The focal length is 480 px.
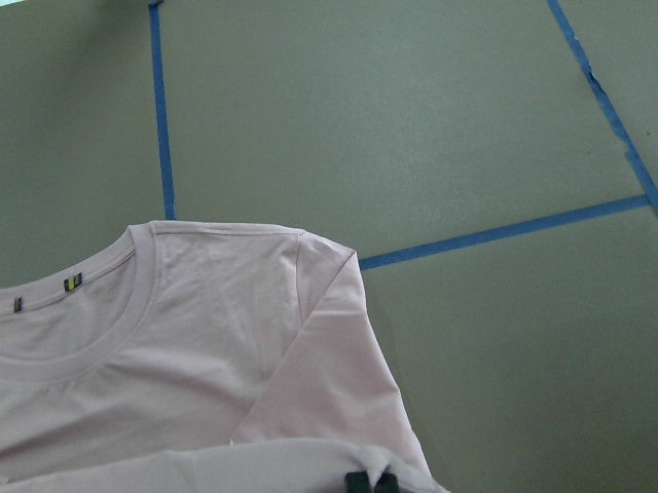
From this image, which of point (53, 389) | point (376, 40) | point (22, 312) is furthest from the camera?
point (376, 40)

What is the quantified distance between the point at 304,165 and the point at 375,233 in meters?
0.093

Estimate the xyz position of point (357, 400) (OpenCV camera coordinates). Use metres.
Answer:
(0.020, 0.113, 0.347)

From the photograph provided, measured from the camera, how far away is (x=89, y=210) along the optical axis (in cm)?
43.2

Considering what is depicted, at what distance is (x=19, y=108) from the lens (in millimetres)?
486

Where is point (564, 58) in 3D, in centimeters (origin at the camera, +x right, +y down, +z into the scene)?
(22.1, -17.6, 44.7)

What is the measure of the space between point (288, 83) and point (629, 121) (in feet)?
1.021

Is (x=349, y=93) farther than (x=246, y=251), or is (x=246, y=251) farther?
(x=349, y=93)

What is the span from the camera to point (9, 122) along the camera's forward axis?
0.480 m

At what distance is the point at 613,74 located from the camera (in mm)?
435

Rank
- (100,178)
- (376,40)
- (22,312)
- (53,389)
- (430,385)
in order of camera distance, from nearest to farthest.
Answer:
(430,385), (53,389), (22,312), (100,178), (376,40)

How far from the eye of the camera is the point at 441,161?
1.370 feet

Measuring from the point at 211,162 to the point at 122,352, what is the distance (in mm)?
182

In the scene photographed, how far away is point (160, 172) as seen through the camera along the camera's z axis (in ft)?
1.445

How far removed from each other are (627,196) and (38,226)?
51.0 centimetres

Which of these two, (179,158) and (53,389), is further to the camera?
(179,158)

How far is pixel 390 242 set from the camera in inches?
15.49

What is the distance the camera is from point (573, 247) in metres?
0.377

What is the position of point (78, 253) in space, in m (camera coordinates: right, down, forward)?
(-0.220, 0.007, 0.416)

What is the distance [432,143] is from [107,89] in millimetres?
331

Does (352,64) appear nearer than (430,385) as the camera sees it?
No

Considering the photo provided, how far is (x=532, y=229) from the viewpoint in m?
0.386

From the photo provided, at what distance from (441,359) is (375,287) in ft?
0.244
